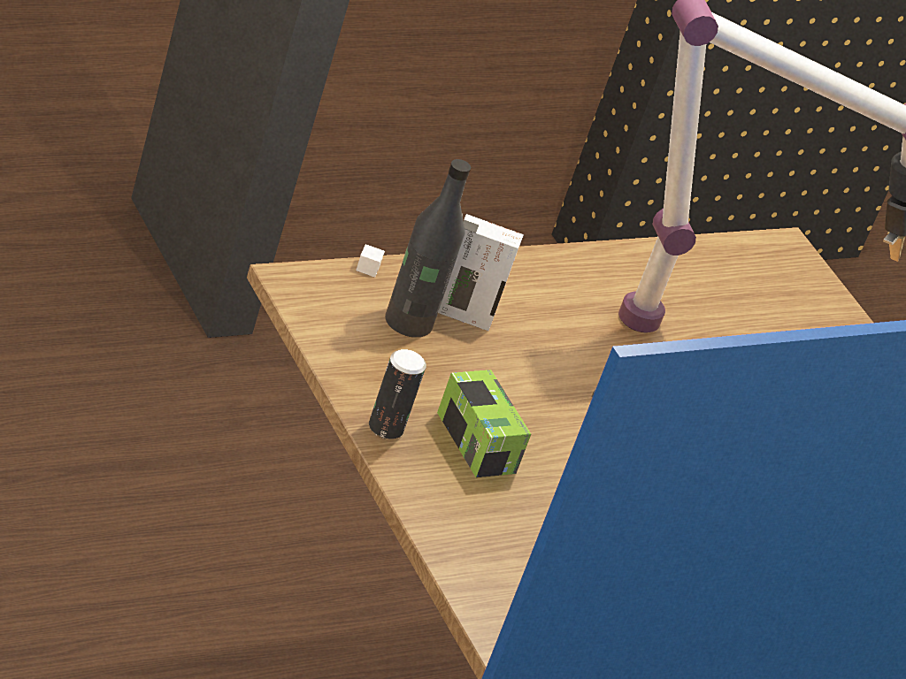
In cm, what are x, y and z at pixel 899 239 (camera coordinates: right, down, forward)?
(70.9, -16.0, 440.2)

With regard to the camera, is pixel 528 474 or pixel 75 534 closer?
pixel 528 474

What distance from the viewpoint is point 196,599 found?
497.6 cm

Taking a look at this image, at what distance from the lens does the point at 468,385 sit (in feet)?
13.255

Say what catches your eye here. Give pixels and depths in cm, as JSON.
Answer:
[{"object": "can", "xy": [397, 394], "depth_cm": 396.6}, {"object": "cube", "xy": [370, 261], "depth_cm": 430.4}]

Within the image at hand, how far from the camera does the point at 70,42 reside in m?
6.252

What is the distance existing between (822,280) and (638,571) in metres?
1.145

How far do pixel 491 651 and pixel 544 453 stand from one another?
1.469 feet

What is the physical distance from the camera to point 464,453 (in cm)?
403.2

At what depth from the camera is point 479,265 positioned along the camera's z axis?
4.226 meters

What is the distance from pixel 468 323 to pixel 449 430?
0.272 meters

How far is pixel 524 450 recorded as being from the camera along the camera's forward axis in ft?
13.161

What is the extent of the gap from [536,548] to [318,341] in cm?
73.4

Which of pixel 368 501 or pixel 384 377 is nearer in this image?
pixel 384 377

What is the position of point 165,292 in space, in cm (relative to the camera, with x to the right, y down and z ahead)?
(-58.5, -9.6, 564.3)

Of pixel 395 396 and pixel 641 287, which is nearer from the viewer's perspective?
pixel 395 396

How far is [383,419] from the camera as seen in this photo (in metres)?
3.997

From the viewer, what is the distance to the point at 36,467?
513.3cm
